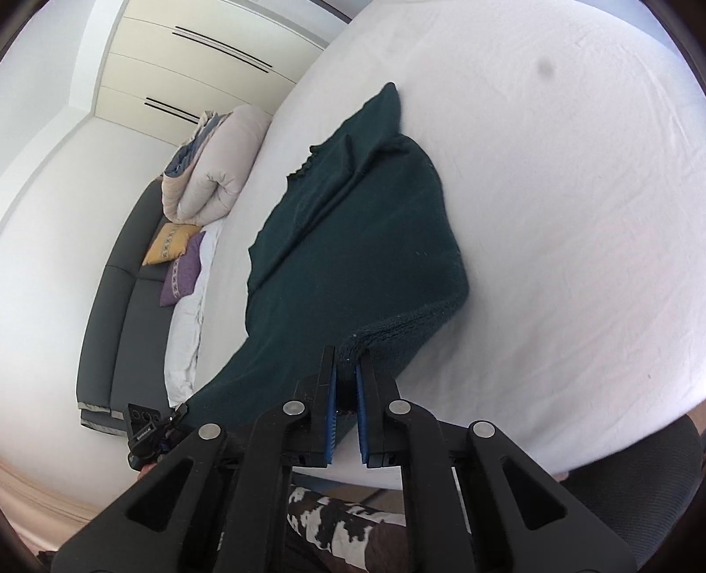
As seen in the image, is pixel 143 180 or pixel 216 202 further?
pixel 143 180

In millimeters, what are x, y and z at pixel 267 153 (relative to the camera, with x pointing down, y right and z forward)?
(-635, -400, 1158)

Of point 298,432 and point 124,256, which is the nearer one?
point 298,432

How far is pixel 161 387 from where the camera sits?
139.8 centimetres

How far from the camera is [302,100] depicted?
1040mm

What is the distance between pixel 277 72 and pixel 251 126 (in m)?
1.11

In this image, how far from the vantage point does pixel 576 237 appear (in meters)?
0.15

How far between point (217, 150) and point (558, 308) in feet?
5.33

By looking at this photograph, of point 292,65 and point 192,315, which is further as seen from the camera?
point 292,65

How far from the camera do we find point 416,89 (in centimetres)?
37.7

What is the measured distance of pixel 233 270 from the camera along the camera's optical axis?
3.081 ft

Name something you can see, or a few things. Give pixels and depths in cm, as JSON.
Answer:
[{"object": "rolled duvet", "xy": [215, 163], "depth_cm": 124.9}, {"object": "purple cushion", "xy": [182, 275], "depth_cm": 145.1}, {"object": "yellow cushion", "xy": [169, 249], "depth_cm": 153.7}, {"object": "dark sofa", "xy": [118, 317], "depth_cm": 137.3}]

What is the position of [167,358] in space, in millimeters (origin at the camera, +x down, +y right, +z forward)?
(423, -1111, 1341)

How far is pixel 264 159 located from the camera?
3.830 ft

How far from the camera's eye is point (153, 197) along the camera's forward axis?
5.842ft

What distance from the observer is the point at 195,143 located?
131.8 cm

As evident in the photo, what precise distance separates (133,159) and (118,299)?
1.56 m

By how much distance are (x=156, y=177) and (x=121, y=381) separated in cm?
190.0
